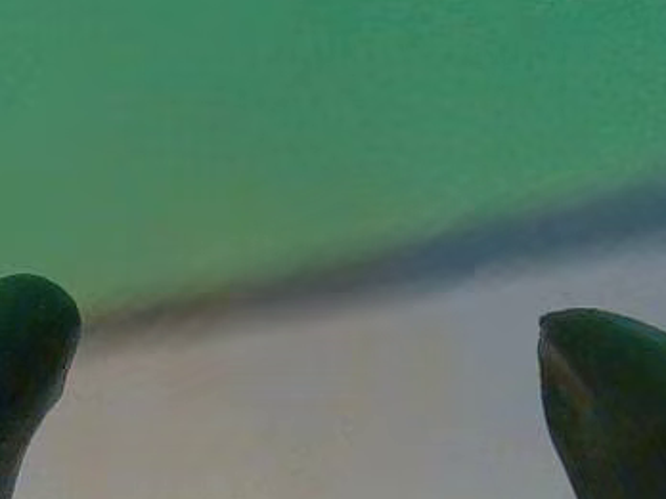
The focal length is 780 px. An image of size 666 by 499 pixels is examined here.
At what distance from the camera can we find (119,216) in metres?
0.155

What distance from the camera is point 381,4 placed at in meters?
0.132

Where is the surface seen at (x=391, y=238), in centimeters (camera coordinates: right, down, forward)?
(1.3, -0.3, 17.8)

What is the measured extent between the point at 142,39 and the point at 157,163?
0.027 meters

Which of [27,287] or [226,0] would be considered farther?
[226,0]

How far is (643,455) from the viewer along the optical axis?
8.0 centimetres

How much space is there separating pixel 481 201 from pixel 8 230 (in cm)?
10.0

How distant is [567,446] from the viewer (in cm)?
9.8

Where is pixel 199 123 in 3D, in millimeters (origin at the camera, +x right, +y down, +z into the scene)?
(-25, -23, 142)

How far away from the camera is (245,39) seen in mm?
131

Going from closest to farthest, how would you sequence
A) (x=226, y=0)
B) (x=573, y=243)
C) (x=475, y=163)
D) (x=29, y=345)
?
1. (x=29, y=345)
2. (x=226, y=0)
3. (x=475, y=163)
4. (x=573, y=243)

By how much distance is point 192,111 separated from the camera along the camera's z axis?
14.0cm

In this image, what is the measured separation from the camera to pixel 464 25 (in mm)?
138

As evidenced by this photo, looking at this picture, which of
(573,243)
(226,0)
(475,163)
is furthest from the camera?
(573,243)

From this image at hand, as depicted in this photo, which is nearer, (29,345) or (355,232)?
(29,345)

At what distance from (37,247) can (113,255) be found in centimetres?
1.6

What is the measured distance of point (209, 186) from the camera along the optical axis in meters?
0.154

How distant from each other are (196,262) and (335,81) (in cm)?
5.5

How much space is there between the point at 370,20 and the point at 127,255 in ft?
0.235

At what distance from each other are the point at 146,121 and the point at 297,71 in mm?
29

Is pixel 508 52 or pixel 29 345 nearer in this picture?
pixel 29 345

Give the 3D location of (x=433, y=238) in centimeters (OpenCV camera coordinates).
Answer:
(2.2, -0.3, 18.1)

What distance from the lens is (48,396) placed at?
9.1 centimetres
